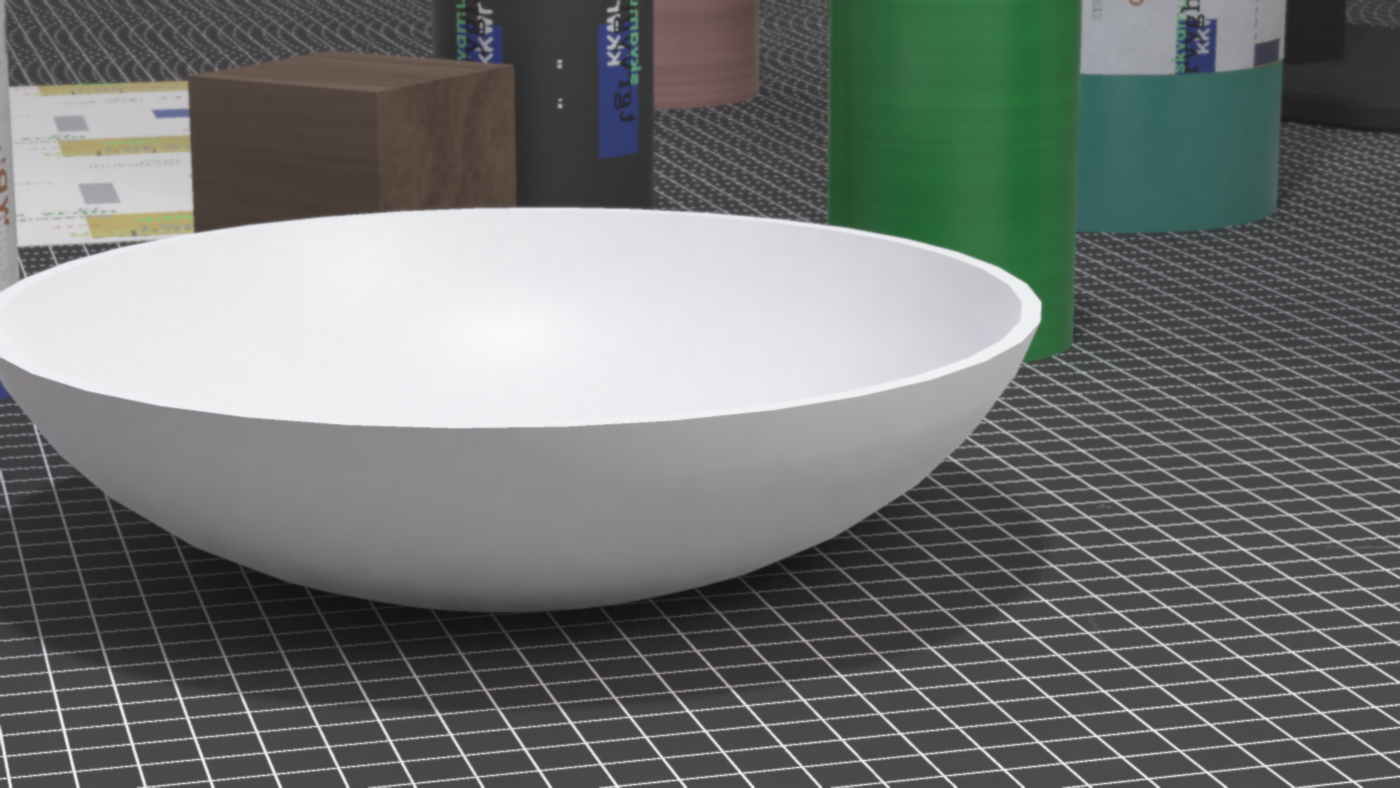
[request] Who's closer to the camera, the bowl at (512, 357) or the surface at (1153, 169)?
[reply] The bowl at (512, 357) is closer.
[request] Camera-to-surface at (1098, 646) range? A rough figure will do.
[reply] Looks like 0.44 meters.
[request] Of the surface at (434, 127) and the surface at (1328, 9), which has the smaller depth?
[reply] The surface at (434, 127), it seems.
[request] hey which is further back, the surface at (809, 718) or the surface at (530, 85)
[reply] The surface at (530, 85), by depth.
[request] How far into the scene is the surface at (1087, 704), counting from the camera? A rough figure will do.
[reply] The camera is 0.42 meters from the surface at (1087, 704).
